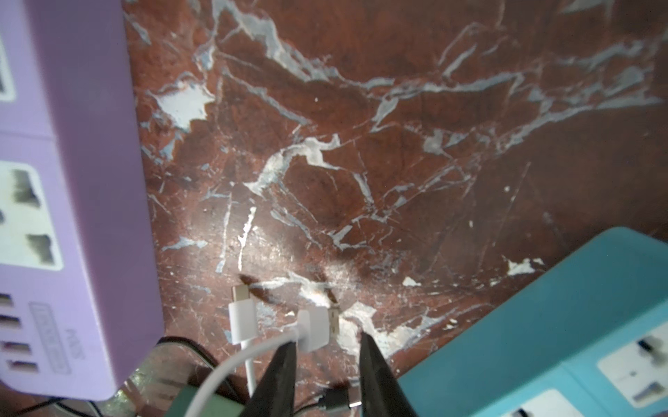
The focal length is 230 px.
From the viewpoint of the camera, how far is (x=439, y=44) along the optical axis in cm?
8.2

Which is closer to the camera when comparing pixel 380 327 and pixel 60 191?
pixel 60 191

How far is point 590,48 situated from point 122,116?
164 millimetres

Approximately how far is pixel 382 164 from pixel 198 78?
76 millimetres

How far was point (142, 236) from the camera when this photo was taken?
100 mm

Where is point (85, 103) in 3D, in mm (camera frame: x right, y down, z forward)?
(-72, -30, 70)

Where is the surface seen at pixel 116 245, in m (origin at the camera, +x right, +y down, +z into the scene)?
(-0.079, 0.012, 0.088)

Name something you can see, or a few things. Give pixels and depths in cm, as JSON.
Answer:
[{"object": "purple power strip", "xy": [71, 202], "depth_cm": 7.2}]

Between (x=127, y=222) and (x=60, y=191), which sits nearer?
(x=60, y=191)

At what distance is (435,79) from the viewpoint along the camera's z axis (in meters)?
0.085

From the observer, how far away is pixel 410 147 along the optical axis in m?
0.093

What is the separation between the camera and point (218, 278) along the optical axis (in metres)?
0.115

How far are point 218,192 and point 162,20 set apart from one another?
5.9 centimetres

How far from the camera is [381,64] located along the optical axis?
84mm

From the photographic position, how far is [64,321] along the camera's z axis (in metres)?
0.086

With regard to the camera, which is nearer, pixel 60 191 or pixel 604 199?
pixel 60 191

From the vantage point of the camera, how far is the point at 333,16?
0.080 m

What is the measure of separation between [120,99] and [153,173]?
0.028 m
